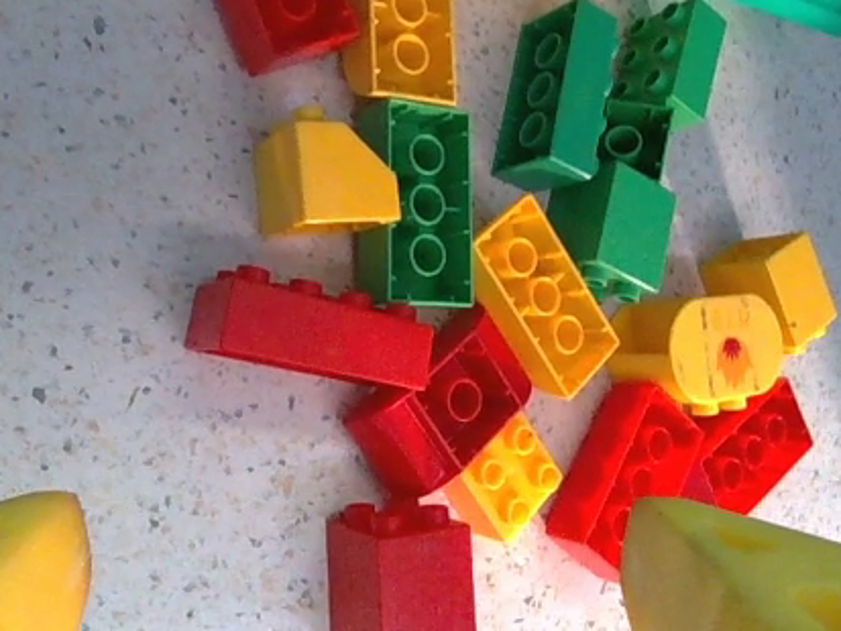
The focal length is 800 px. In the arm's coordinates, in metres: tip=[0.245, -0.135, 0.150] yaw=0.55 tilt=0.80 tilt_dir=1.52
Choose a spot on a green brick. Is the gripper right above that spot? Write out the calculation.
Green brick: at (416, 259)
Going straight down, the gripper lands at: (96, 445)
Offset right in the image ≈ 0.094 m
Offset up in the image ≈ 0.055 m
Image right, in the arm's axes = (cos(yaw), sin(yaw)) = (cos(0.55), sin(0.55)) = (0.853, 0.523)
Image up, in the arm's axes = (-sin(yaw), cos(yaw)) = (-0.523, 0.853)
Move = offset right × image right + offset up × image up = 0.094 × (0.853, 0.523) + 0.055 × (-0.523, 0.853) = (0.051, 0.096) m
Goal = tip + move = (0.245, -0.135) + (0.051, 0.096) = (0.296, -0.039) m
Length of the move = √(0.051² + 0.096²) = 0.109 m
Lined up (within 0.02 m)? 0.109 ≥ 0.02, so no
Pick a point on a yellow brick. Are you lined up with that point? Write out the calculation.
Yellow brick: at (534, 294)
Going straight down, the gripper lands at: (96, 445)
Offset right in the image ≈ 0.142 m
Offset up in the image ≈ 0.046 m
Image right, in the arm's axes = (cos(yaw), sin(yaw)) = (cos(0.55), sin(0.55)) = (0.853, 0.523)
Image up, in the arm's axes = (-sin(yaw), cos(yaw)) = (-0.523, 0.853)
Move = offset right × image right + offset up × image up = 0.142 × (0.853, 0.523) + 0.046 × (-0.523, 0.853) = (0.097, 0.114) m
Goal = tip + move = (0.245, -0.135) + (0.097, 0.114) = (0.342, -0.021) m
Length of the move = √(0.097² + 0.114²) = 0.150 m
Lined up (within 0.02 m)? 0.150 ≥ 0.02, so no
